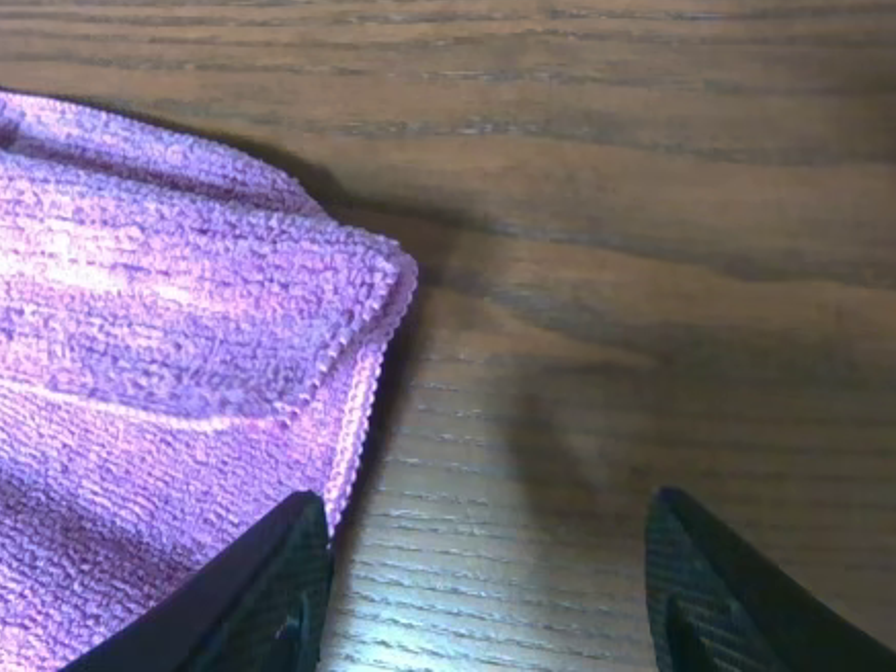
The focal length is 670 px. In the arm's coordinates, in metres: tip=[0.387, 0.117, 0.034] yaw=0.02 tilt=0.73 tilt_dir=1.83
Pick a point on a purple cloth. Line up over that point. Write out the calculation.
Purple cloth: pixel (111, 312)
Where the gripper would land: (521, 527)
Offset right in the image ~ -0.089 m
Offset up in the image ~ 0.045 m
Image right, in the arm's axes = (cos(yaw), sin(yaw)) = (cos(0.02), sin(0.02)) = (1.000, 0.020)
Image up, in the arm's axes = (-sin(yaw), cos(yaw)) = (-0.020, 1.000)
Move = offset right * image right + offset up * image up = -0.089 * (1.000, 0.020) + 0.045 * (-0.020, 1.000) = (-0.090, 0.043) m
New position = tip + move = (0.387, 0.117) + (-0.090, 0.043) = (0.297, 0.160) m
Length of the move = sqrt((-0.090)**2 + 0.043**2) = 0.100 m
Lined up before moving (within 0.02 m)? 0.100 >= 0.02, so no
